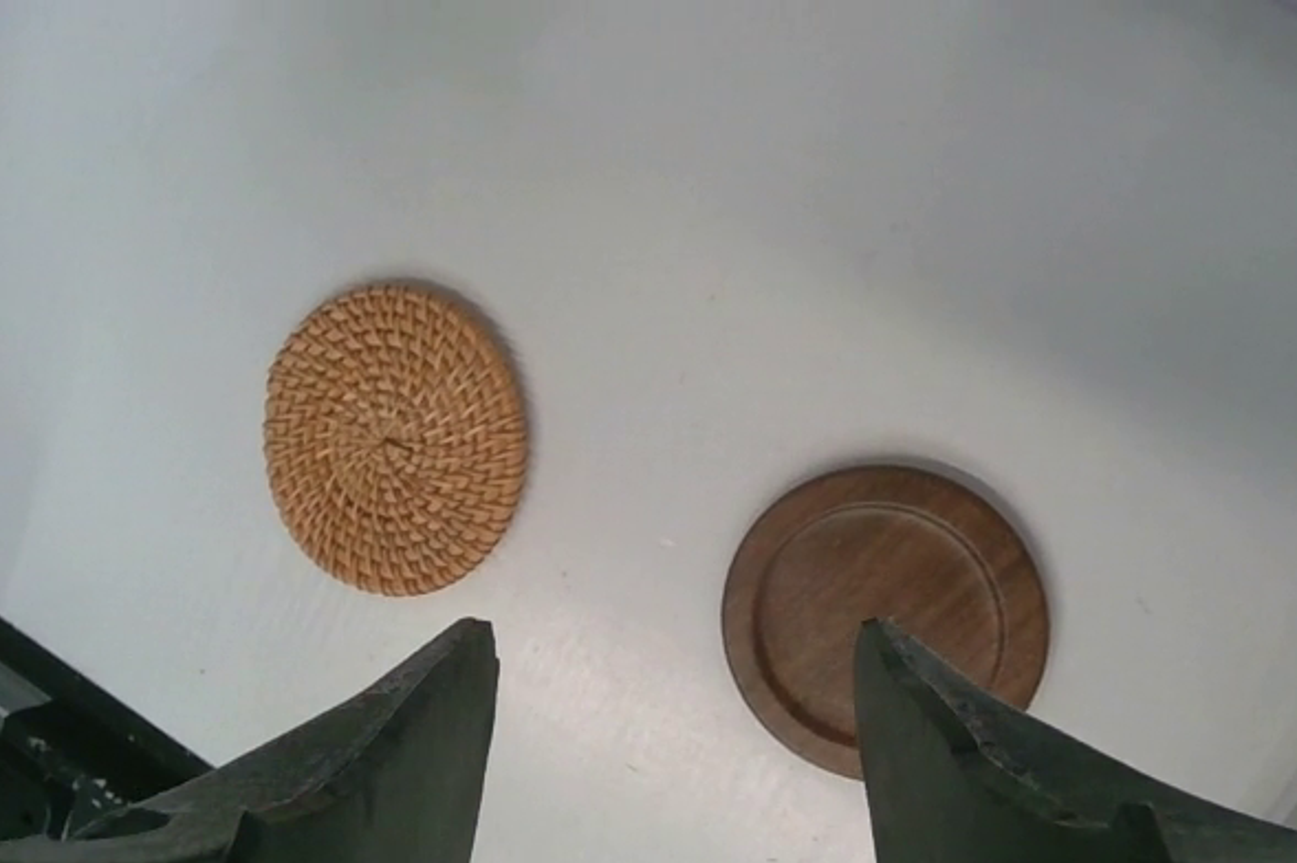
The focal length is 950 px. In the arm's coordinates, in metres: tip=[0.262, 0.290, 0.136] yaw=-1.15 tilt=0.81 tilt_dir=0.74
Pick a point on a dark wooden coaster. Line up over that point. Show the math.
Dark wooden coaster: at (881, 540)
Where the gripper would land: (816, 533)
Error right in the image ≈ 0.018 m
Error up in the image ≈ -0.001 m
Image right, in the arm's axes = (cos(yaw), sin(yaw)) = (cos(-1.15), sin(-1.15)) = (0.408, -0.913)
Image up, in the arm's axes = (-sin(yaw), cos(yaw)) = (0.913, 0.408)
Move = error right × image right + error up × image up = 0.018 × (0.408, -0.913) + (-0.001) × (0.913, 0.408) = (0.006, -0.017) m
Target = tip + move = (0.262, 0.290) + (0.006, -0.017) = (0.268, 0.273) m
Distance to move = √(0.006² + (-0.017)²) = 0.018 m
Lined up before moving (within 0.02 m)? 0.018 < 0.02, so yes
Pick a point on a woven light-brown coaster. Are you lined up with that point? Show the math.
Woven light-brown coaster: at (395, 430)
Where the gripper would land: (816, 533)
Error right in the image ≈ -0.138 m
Error up in the image ≈ 0.027 m
Image right, in the arm's axes = (cos(yaw), sin(yaw)) = (cos(-1.15), sin(-1.15)) = (0.408, -0.913)
Image up, in the arm's axes = (-sin(yaw), cos(yaw)) = (0.913, 0.408)
Move = error right × image right + error up × image up = -0.138 × (0.408, -0.913) + 0.027 × (0.913, 0.408) = (-0.032, 0.137) m
Target = tip + move = (0.262, 0.290) + (-0.032, 0.137) = (0.230, 0.427) m
Distance to move = √((-0.032)² + 0.137²) = 0.141 m
Lined up (within 0.02 m)? 0.141 ≥ 0.02, so no
